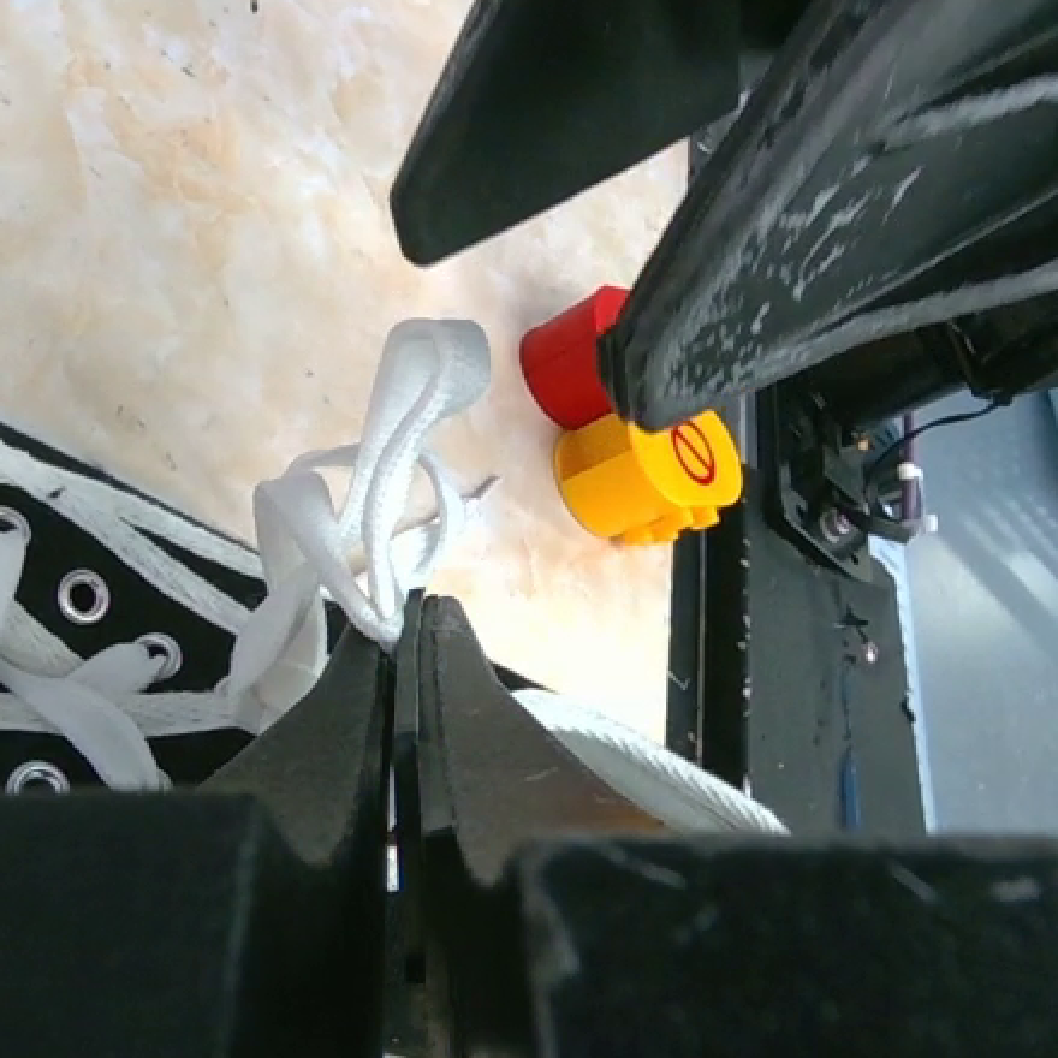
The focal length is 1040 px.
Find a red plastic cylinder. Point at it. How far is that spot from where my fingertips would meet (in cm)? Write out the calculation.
Where the fingertips would meet: at (411, 623), depth: about 14.9 cm
Red plastic cylinder: at (561, 345), depth: about 34.1 cm
Forward = object depth - fingertip depth = 34.1 - 14.9 = 19.2 cm
Right of the fingertips: about 4.9 cm
Down from the fingertips: about -6.6 cm
Straight-line distance = sqrt(forward^2 + right^2 + down^2) = sqrt(19.2^2 + 4.9^2 + (-6.6)^2) = 20.9 cm
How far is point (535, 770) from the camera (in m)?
0.086
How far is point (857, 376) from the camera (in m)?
0.451
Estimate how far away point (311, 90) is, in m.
0.325
